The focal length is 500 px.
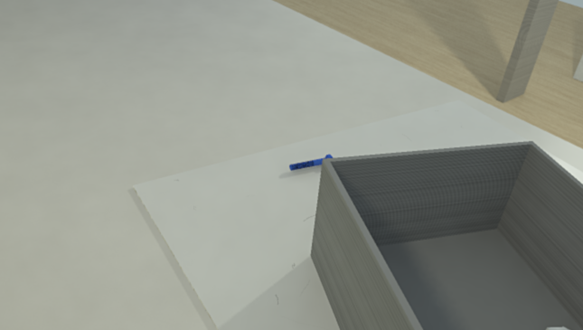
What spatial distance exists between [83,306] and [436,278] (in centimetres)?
23.5

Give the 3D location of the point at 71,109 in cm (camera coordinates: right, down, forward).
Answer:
(-22.0, -5.5, 52.0)

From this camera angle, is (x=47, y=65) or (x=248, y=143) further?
(x=47, y=65)

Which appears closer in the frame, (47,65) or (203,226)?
(203,226)

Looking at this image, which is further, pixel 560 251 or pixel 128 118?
pixel 128 118

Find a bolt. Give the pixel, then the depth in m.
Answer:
(308, 164), 0.454 m

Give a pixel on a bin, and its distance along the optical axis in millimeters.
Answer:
(492, 273), 358 millimeters

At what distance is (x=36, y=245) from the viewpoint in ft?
1.188

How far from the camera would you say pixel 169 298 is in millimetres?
330

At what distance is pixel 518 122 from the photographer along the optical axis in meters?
0.572

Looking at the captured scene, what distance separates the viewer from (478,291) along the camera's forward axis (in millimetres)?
343

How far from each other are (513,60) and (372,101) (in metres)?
2.120

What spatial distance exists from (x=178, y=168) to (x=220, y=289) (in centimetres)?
14.9

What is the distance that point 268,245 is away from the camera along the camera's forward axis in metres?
0.373

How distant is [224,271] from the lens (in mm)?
349

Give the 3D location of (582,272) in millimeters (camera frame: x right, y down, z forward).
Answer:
(191, 71, 316)

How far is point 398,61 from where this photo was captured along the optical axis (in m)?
0.695

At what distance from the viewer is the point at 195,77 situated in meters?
0.604

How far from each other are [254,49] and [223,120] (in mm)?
201
